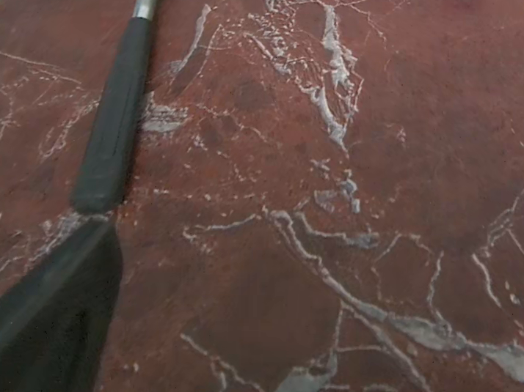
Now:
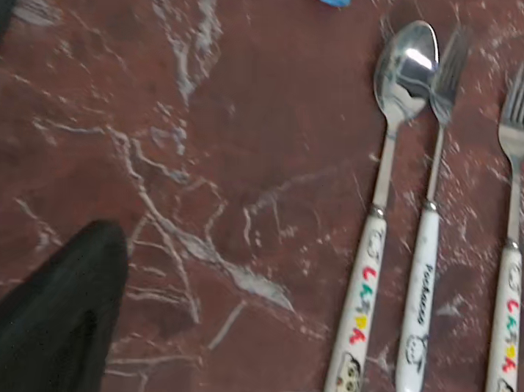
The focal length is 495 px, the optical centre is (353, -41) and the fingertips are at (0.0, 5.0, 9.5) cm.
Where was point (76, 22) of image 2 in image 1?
[204, 112]
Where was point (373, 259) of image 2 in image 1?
out of view
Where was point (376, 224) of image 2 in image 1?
out of view
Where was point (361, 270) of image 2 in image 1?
out of view
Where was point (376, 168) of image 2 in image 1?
out of view
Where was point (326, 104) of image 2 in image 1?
[519, 82]
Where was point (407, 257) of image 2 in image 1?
out of view
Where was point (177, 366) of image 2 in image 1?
out of view
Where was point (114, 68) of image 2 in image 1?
[253, 143]
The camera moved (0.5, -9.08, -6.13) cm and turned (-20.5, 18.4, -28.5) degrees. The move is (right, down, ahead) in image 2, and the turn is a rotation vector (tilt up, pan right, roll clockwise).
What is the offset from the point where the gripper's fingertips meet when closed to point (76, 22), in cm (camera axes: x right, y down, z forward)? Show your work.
Same point in image 1: (204, 112)
Lens distortion: small
Corrected for the turn = (204, 112) rotated by (20.5, -18.4, 28.5) degrees = (-7, -201)
Parallax in y = -201 - 22 = -223 px
Pixels from centre = -201 - (-41) = -160 px
Depth = (focal length * move down - pixels from centre * move ahead) / parallax = (495 * (-9.08) - (-160) * (-6.13)) / (-223) = (-4494.6 - 980.8) / (-223) = -5475.4 / (-223) = 24.6 cm
Right of the camera: about -13.8 cm
Down from the camera: about 2.9 cm
Offset = (right, down, depth) - fingertips = (-13.8, 2.9, 24.6) - (0.0, 5.0, 9.5) = (-13.8, -2.1, 15.1) cm
Would the fingertips close on that exact spot? no
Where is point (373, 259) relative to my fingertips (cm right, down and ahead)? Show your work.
Same point in image 1: out of view, so can't triangulate
Estimated depth: about 24.8 cm
Right of the camera: about 1.0 cm
Down from the camera: about 14.1 cm
Offset = (right, down, depth) - fingertips = (1.0, 14.1, 24.8) - (0.0, 5.0, 9.5) = (1.0, 9.1, 15.3) cm
Would the fingertips close on that exact spot? no
